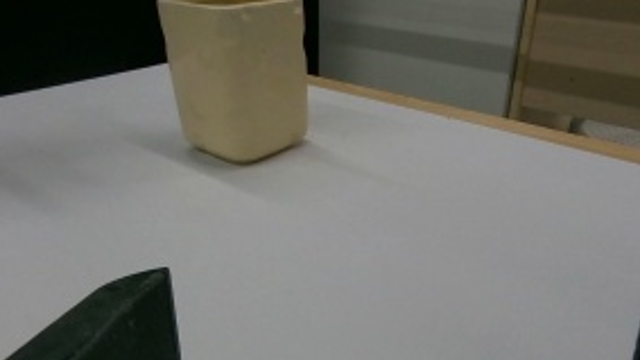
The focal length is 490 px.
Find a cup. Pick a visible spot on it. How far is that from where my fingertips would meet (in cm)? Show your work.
Where the fingertips would meet: at (399, 284), depth: about 11.2 cm
Cup: at (234, 30), depth: about 31.4 cm
Forward = object depth - fingertip depth = 31.4 - 11.2 = 20.2 cm
Right of the fingertips: about -9.0 cm
Down from the fingertips: about -15.1 cm
Distance = sqrt(forward^2 + right^2 + down^2) = sqrt(20.2^2 + (-9.0)^2 + (-15.1)^2) = 26.8 cm
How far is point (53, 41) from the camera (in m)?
0.843
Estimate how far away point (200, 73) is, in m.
0.337
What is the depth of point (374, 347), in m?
0.209
